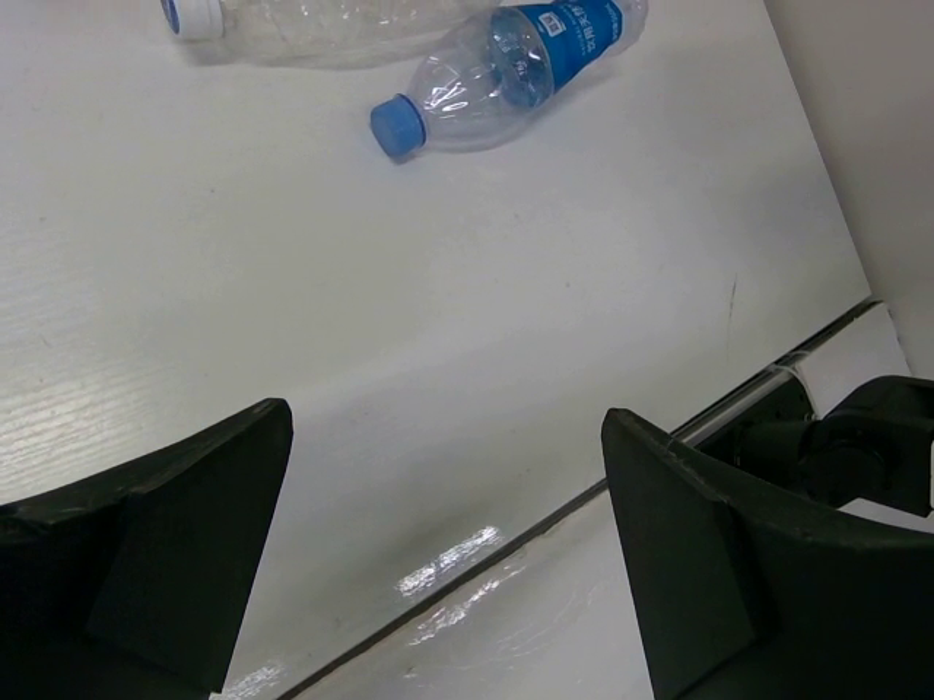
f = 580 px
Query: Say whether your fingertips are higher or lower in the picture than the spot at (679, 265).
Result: Lower.
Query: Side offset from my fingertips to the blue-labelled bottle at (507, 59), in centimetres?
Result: Right: 2.9 centimetres.
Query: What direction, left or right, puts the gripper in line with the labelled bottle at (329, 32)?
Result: Left.
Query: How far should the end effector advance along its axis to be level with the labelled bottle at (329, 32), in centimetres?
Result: 30.0 centimetres.
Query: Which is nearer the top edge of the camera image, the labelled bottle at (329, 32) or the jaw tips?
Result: The labelled bottle at (329, 32).
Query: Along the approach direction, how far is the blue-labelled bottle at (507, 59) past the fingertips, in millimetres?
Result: 299 millimetres.
